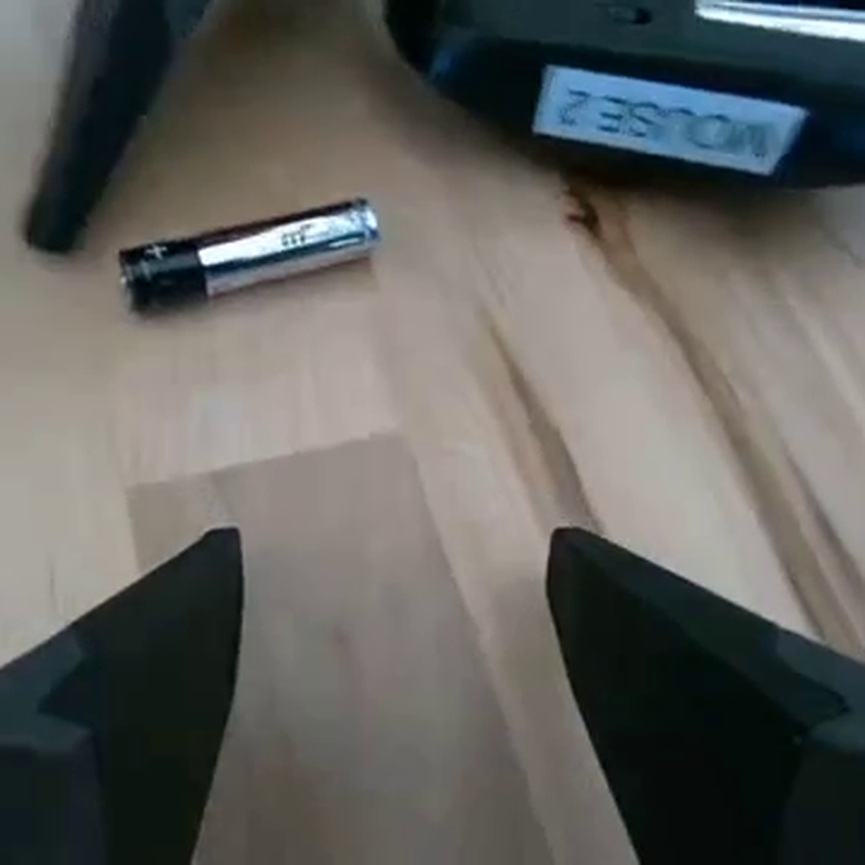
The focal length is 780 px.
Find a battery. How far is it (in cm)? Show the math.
Location: (181, 272)
Edge pixels: (124, 283), (378, 229)
Apparent size = sqrt((378 - 124)^2 + (283 - 229)^2) = 260 px
Real size: about 4.6 cm
Distance = focal length * real size / apparent size = 780 * 4.6 / 260 = 13.8 cm
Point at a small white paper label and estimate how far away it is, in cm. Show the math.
Location: (726, 130)
Edge pixels: (541, 97), (791, 143)
Apparent size = sqrt((791 - 541)^2 + (143 - 97)^2) = 254 px
Real size: about 4.4 cm
Distance = focal length * real size / apparent size = 780 * 4.4 / 254 = 13.5 cm
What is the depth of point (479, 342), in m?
0.138
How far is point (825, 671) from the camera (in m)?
0.065
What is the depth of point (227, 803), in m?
0.103
